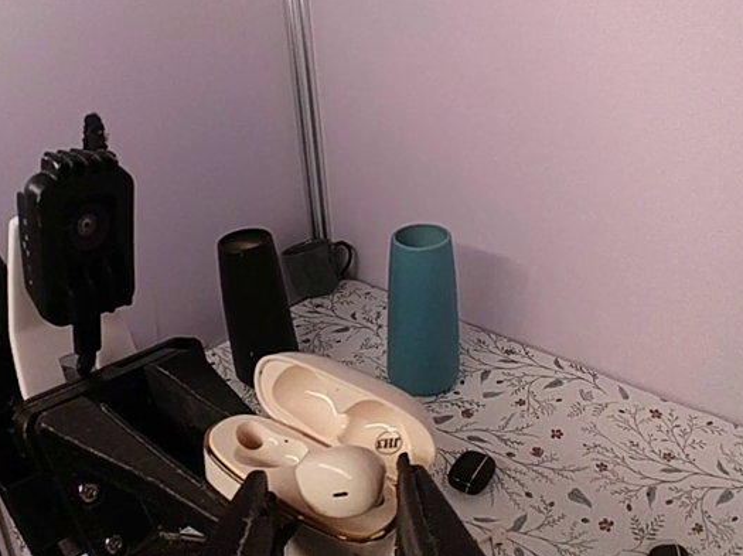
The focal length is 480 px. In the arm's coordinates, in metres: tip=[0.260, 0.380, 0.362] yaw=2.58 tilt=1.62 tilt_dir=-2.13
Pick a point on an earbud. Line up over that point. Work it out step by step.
Earbud: pixel (341, 477)
Going straight down, the gripper lands at: (335, 487)
Offset right in the image: about 0.002 m
Offset up in the image: about -0.005 m (measured in the arm's xy plane; from this camera angle, the point appears above the landing spot)
Image right, in the arm's axes = (cos(yaw), sin(yaw)) = (cos(2.58), sin(2.58)) = (-0.846, 0.533)
Image up, in the arm's axes = (-sin(yaw), cos(yaw)) = (-0.533, -0.846)
Move = offset right * image right + offset up * image up = 0.002 * (-0.846, 0.533) + (-0.005) * (-0.533, -0.846) = (0.001, 0.005) m
Target = tip + move = (0.260, 0.380) + (0.001, 0.005) = (0.261, 0.385) m
Length of the move = sqrt(0.001^2 + 0.005^2) = 0.005 m
Lined up already (within 0.02 m)? 0.005 < 0.02, so yes
